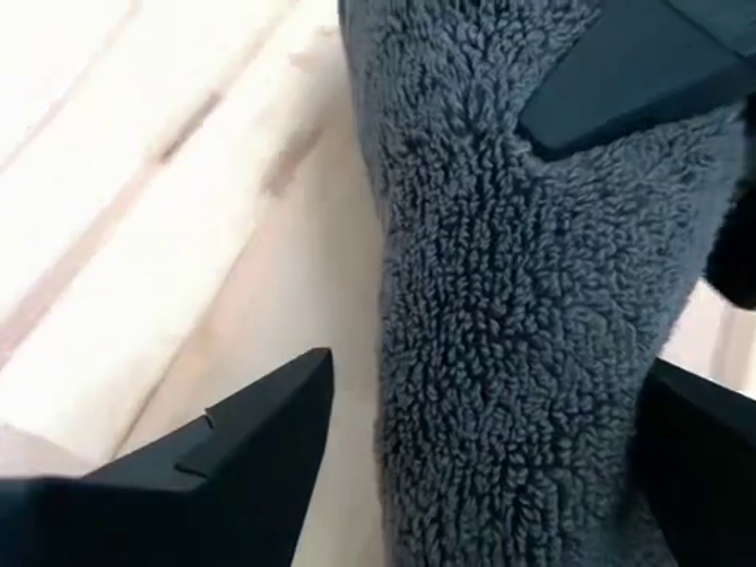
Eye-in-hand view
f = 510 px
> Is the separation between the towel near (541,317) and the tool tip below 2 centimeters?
no
